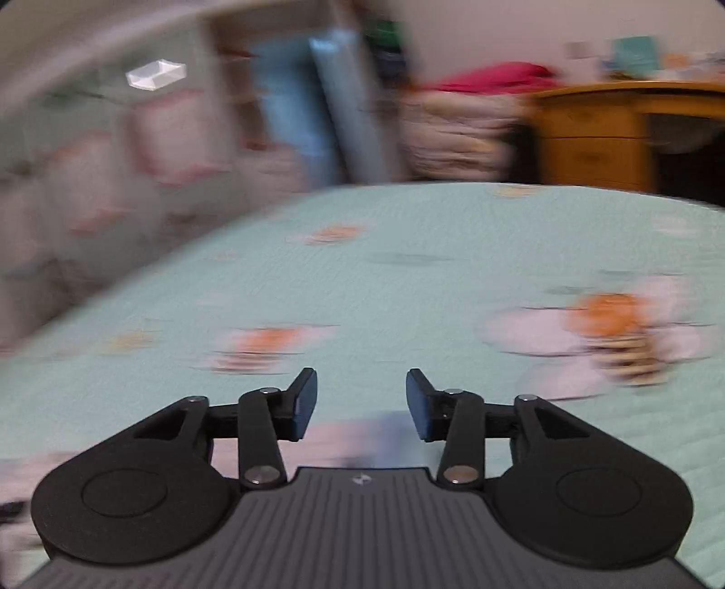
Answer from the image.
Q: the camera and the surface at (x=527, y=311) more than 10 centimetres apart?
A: yes
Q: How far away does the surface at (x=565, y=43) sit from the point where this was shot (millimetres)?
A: 1101 millimetres
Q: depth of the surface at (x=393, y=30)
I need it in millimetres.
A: 2030 millimetres
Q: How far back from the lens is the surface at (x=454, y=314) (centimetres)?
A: 27.7 centimetres
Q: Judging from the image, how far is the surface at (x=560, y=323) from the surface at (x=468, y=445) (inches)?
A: 7.4 inches
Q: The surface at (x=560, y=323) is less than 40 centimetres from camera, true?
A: yes
